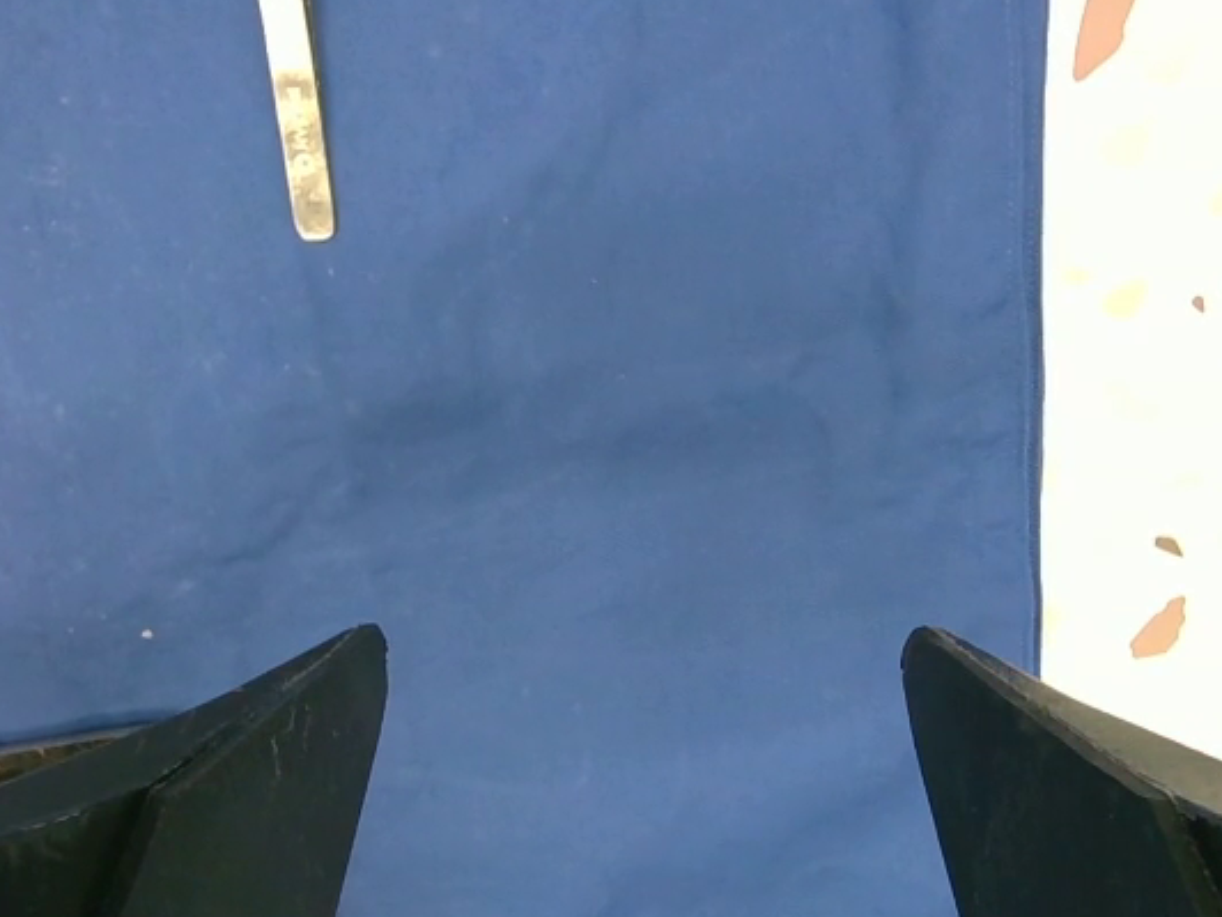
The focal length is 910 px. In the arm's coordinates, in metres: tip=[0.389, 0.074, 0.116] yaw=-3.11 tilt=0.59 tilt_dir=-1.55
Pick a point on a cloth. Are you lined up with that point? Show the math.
Cloth: pixel (637, 407)
Where the gripper would land: (644, 506)
Error right in the image ~ -0.002 m
Error up in the image ~ 0.026 m
Image right, in the arm's axes = (cos(yaw), sin(yaw)) = (cos(-3.11), sin(-3.11)) = (-1.000, -0.032)
Image up, in the arm's axes = (-sin(yaw), cos(yaw)) = (0.032, -1.000)
Move = error right * image right + error up * image up = -0.002 * (-1.000, -0.032) + 0.026 * (0.032, -1.000) = (0.003, -0.026) m
Target = tip + move = (0.389, 0.074) + (0.003, -0.026) = (0.392, 0.048) m
Length of the move = sqrt(0.003**2 + (-0.026)**2) = 0.026 m
Lined up (within 0.02 m)? 0.026 >= 0.02, so no
